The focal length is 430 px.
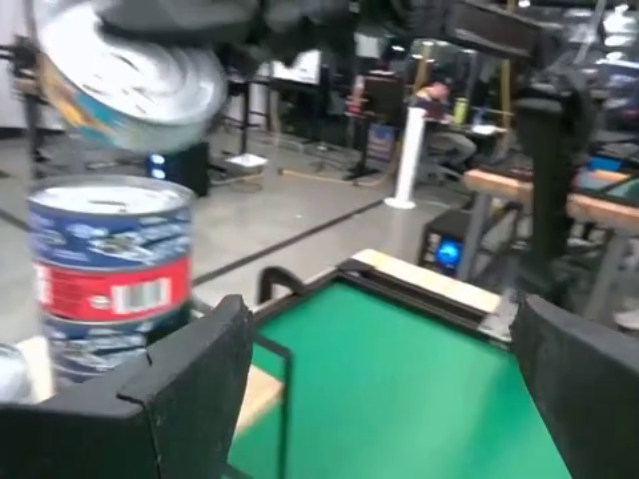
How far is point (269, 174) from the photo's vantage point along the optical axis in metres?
4.96

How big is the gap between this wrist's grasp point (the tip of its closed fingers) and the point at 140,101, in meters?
0.18

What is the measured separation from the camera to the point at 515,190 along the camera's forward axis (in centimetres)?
211.9

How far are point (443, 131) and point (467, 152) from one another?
1.640ft

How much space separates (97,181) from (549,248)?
1.827ft

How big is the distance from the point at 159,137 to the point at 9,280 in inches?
102.69

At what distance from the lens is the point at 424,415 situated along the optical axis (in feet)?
1.75

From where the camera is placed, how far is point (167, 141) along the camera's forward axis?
0.773ft

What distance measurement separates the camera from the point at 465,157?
4.76m

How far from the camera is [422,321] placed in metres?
0.74

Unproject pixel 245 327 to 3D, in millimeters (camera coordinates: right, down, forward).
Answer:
(-17, 20, 98)

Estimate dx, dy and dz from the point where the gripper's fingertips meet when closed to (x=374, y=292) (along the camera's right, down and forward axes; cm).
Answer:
(9.0, 8.0, 70.6)

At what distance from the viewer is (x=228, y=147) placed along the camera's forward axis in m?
5.16

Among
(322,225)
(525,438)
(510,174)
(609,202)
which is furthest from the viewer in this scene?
(322,225)

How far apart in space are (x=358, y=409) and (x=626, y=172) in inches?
88.20

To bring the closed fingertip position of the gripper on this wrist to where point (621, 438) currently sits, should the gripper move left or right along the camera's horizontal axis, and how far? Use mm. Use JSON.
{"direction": "right", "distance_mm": 33}

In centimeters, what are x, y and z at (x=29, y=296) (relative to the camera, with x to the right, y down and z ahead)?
(-143.9, 28.2, 220.1)

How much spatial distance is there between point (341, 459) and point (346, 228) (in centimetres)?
319.0

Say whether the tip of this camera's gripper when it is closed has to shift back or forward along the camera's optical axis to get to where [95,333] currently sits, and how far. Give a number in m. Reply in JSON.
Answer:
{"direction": "forward", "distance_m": 0.130}

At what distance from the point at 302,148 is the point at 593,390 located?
18.458 ft

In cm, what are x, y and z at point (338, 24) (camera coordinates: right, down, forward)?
(1.5, -16.6, 33.3)

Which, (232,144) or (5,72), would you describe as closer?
(5,72)

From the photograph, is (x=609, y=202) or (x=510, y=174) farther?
(x=510, y=174)

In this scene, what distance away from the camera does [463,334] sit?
28.23 inches

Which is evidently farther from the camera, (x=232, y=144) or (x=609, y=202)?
(x=232, y=144)

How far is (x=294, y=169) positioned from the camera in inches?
203.75

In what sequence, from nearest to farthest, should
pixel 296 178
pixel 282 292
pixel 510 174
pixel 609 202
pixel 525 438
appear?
pixel 525 438 < pixel 282 292 < pixel 609 202 < pixel 510 174 < pixel 296 178
